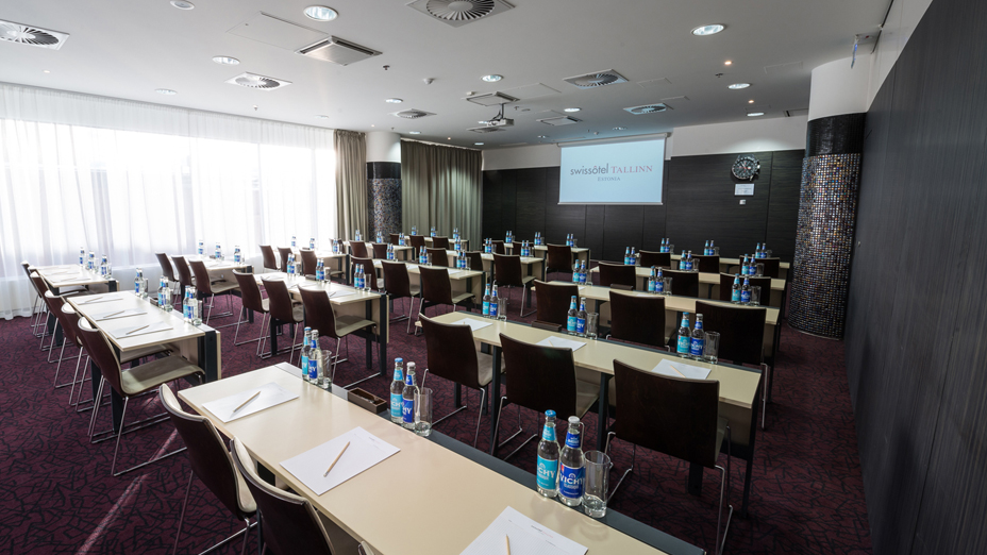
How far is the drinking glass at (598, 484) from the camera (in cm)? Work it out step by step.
Endpoints: (597, 450), (596, 518)
Actual size ≈ 19.2 cm
Size in the image = √((597 − 596)² + (518 − 450)²) = 68 px
Focal length ≈ 480 px
Depth = focal length × actual size / size in the image = 480 × 19.2 / 68 = 135.5 cm
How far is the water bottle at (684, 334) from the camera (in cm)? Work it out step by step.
Endpoints: (685, 312), (683, 357)
Actual size ≈ 26.1 cm
Size in the image = √((685 − 683)² + (357 − 312)²) = 45 px
Depth = focal length × actual size / size in the image = 480 × 26.1 / 45 = 278.4 cm
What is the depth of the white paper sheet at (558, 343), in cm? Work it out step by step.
Endpoints: (537, 344), (585, 343)
Actual size ≈ 28.5 cm
Size in the image = √((585 − 537)² + (344 − 343)²) = 48 px
Depth = focal length × actual size / size in the image = 480 × 28.5 / 48 = 285.0 cm
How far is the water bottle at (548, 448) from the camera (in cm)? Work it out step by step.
Endpoints: (549, 409), (547, 497)
Actual size ≈ 25.8 cm
Size in the image = √((549 − 547)² + (497 − 409)²) = 88 px
Depth = focal length × actual size / size in the image = 480 × 25.8 / 88 = 140.7 cm
